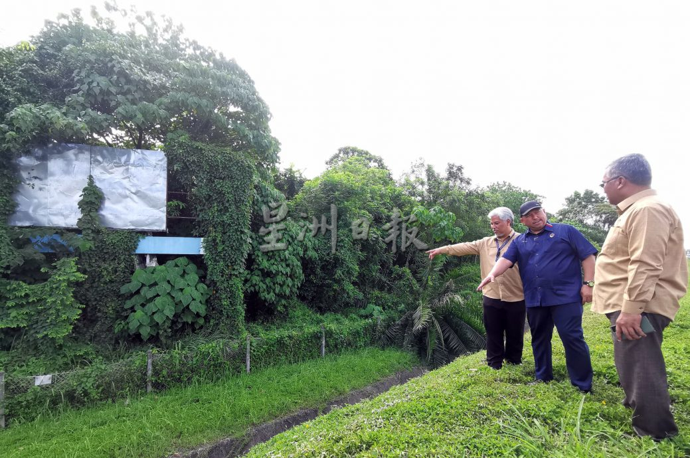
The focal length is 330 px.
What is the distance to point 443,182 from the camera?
43.0 feet

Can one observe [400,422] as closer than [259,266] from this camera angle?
Yes

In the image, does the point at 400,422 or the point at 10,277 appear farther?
the point at 10,277

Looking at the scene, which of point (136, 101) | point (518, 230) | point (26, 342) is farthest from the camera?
point (518, 230)

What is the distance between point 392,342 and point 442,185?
6793 mm

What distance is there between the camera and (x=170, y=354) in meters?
5.65

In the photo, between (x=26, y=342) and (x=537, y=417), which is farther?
(x=26, y=342)

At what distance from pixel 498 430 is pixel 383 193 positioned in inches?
365

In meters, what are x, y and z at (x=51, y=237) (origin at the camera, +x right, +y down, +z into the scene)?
(-5.50, 0.16, 6.11)

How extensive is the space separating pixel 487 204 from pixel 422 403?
11.7 m

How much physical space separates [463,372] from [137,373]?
5.03 m

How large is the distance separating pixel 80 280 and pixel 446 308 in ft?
25.7

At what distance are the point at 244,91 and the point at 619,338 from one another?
8.06 metres

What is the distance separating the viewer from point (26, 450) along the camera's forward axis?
3842 mm

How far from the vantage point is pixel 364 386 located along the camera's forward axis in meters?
6.46

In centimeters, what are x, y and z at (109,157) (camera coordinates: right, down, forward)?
(-483, -146, 669)

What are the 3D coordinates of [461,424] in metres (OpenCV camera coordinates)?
(0.89, 1.50, 2.50)

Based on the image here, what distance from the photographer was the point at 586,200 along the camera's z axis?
28484 mm

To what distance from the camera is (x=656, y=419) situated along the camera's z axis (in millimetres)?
2088

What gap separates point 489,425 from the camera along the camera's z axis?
2393mm

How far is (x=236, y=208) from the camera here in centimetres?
723

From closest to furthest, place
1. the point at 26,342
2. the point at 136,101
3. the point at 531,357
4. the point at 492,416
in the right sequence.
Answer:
the point at 492,416 → the point at 531,357 → the point at 26,342 → the point at 136,101

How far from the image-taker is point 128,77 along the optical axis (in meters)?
6.58
